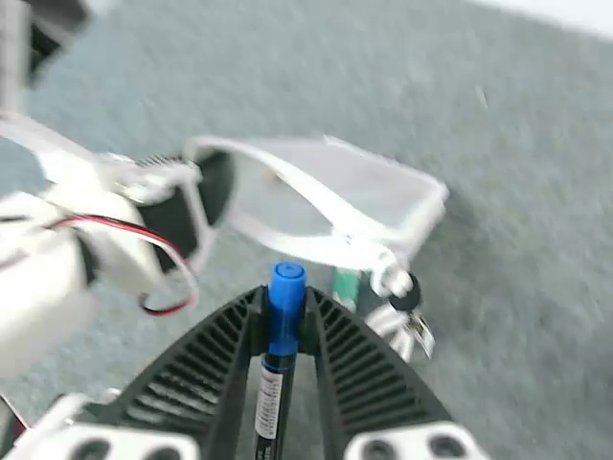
Determine the additional camera distance of the point at (x=475, y=266) over the point at (x=220, y=389). Give it in mm. Reply in plain English.
The additional distance from the camera to the point at (x=475, y=266), beyond the point at (x=220, y=389), is 315 mm.
Give the depth of the point at (x=164, y=382) relative to the camera. Give it in mm. Reply in plain English.
The camera's distance to the point at (x=164, y=382) comes out to 91 mm.
Of the point at (x=420, y=144) and the blue-capped pen at (x=284, y=291), which has the smaller depth? Reply in plain English.
Weighing the point at (x=420, y=144) against the blue-capped pen at (x=284, y=291) for camera distance, the nearer is the blue-capped pen at (x=284, y=291).
distance the point at (x=575, y=397) and the blue-capped pen at (x=284, y=291)
Give it in mm. Reply in plain English.
The distance of the point at (x=575, y=397) from the blue-capped pen at (x=284, y=291) is about 326 mm.
Any idea how far the point at (x=547, y=403) is from the point at (x=420, y=144)? Give it in mm. Reply in plain English.
The point at (x=420, y=144) lies at a distance from the point at (x=547, y=403) of about 286 mm.
Check which of the point at (x=243, y=23) and the point at (x=575, y=397) is farther from the camera. Reply in plain English.
Of the point at (x=243, y=23) and the point at (x=575, y=397), the more distant from the viewpoint is the point at (x=243, y=23).
